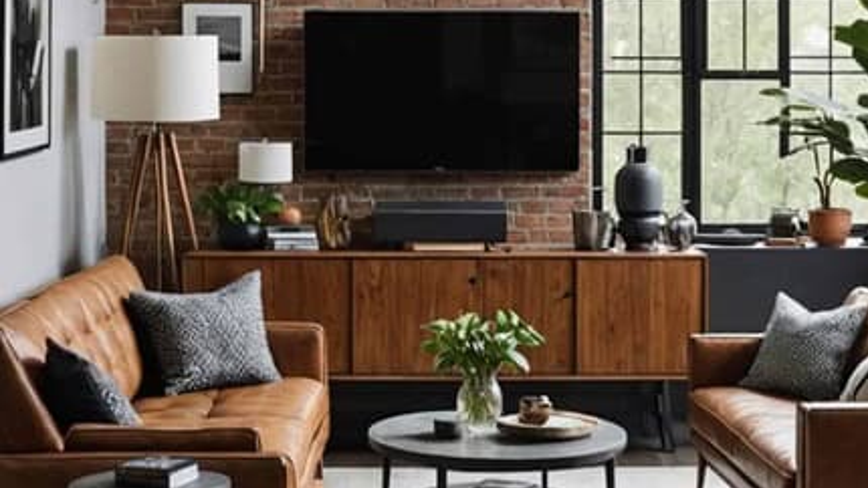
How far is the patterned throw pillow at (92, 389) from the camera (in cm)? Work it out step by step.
Endpoints: (47, 339), (134, 426)
True size ≈ 33.9 cm
Apparent size = sqrt((134 - 47)^2 + (426 - 339)^2) = 123 px
Focal length ≈ 1910 px
Depth = focal length * true size / apparent size = 1910 * 33.9 / 123 = 526.4 cm
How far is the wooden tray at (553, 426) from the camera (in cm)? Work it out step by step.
Endpoints: (496, 426), (596, 426)
True size ≈ 32.1 cm
Apparent size = 596 - 496 = 100 px
Depth = focal length * true size / apparent size = 1910 * 32.1 / 100 = 613.1 cm
